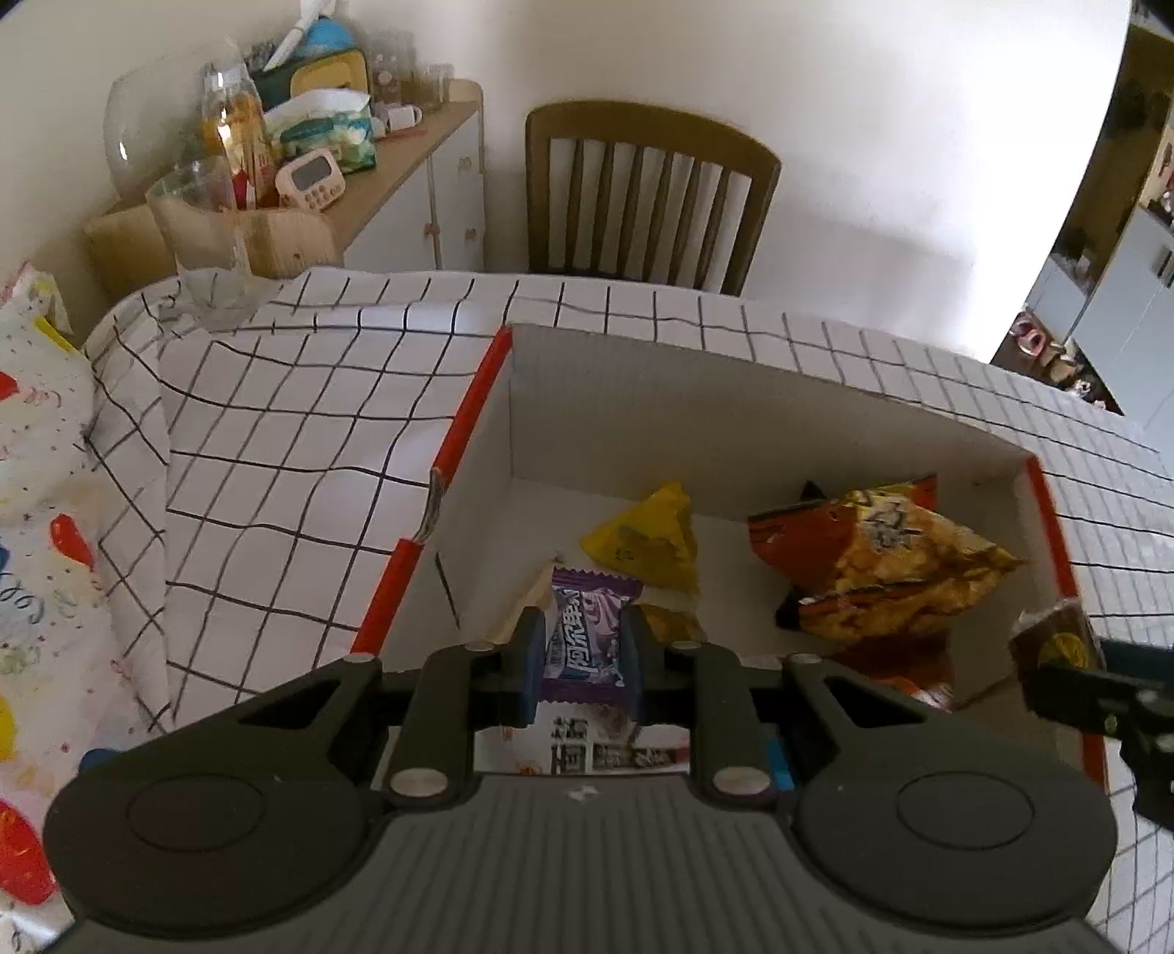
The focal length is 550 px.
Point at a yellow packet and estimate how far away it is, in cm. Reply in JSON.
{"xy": [650, 544], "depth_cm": 25.0}
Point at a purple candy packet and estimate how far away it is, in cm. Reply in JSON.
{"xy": [580, 671], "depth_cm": 14.5}
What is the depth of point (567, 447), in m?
0.277
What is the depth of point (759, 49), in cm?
66.4
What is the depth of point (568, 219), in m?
0.945
